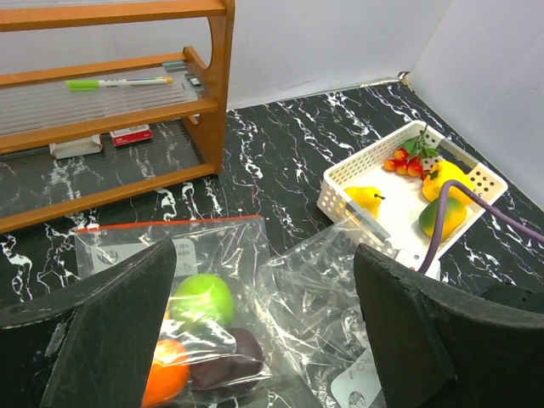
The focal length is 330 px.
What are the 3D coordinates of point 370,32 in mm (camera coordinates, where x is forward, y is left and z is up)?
(773, -244, 407)

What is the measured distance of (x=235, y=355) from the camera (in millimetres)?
363

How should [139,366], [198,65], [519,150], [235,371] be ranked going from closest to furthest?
1. [139,366]
2. [235,371]
3. [198,65]
4. [519,150]

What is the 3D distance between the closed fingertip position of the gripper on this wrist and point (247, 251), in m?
0.375

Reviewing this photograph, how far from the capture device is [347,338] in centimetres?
45.7

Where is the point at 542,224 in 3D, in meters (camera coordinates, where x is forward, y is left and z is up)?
(0.663, -0.558, -0.037)

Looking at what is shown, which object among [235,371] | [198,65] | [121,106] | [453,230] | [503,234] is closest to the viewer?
[235,371]

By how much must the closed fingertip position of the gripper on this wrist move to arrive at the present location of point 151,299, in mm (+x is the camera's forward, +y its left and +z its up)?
(-27, 40, -16)

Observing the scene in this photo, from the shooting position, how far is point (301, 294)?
48.4cm

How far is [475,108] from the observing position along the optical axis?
81.0 centimetres

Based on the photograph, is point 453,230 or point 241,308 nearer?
point 241,308

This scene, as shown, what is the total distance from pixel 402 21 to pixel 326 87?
23.5cm

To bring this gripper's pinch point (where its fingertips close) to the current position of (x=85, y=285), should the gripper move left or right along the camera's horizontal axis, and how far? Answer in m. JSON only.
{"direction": "left", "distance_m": 0.049}

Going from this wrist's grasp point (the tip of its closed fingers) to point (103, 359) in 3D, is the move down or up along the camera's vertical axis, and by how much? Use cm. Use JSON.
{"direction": "down", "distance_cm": 2.1}

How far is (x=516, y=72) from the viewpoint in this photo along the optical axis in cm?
71.8

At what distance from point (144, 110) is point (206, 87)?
0.329 ft

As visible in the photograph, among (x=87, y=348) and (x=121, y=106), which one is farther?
(x=121, y=106)

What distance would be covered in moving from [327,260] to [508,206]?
1.468 ft

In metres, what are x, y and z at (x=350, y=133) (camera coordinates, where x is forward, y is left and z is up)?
(0.740, -0.189, 0.161)

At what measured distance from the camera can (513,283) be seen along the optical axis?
1.852ft

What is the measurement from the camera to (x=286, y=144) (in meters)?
0.685

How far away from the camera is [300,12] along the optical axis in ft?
2.149

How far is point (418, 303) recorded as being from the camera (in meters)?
0.085

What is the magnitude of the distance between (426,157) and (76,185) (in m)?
0.648

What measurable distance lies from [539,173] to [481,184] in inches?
8.87

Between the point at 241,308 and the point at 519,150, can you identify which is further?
the point at 519,150

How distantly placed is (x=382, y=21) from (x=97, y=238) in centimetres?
75.5
